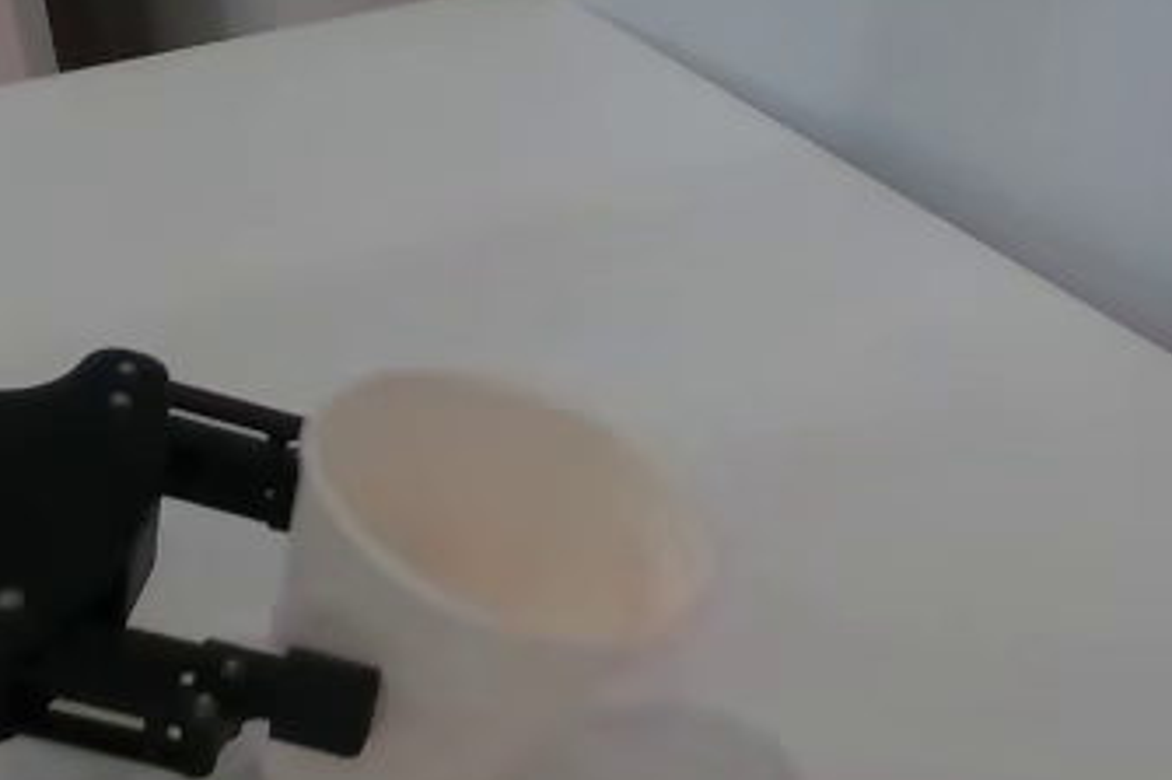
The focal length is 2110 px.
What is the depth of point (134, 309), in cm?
65.6
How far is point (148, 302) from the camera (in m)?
0.661
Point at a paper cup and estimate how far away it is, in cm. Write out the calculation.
Pixel: (491, 554)
Edges: (284, 592), (665, 646)
Size in pixels = √((665 - 284)² + (646 - 592)²) = 385 px
Real size ≈ 7.4 cm
Distance = focal length × real size / size in pixels = 2110 × 7.4 / 385 = 40.6 cm
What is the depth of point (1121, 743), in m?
0.471
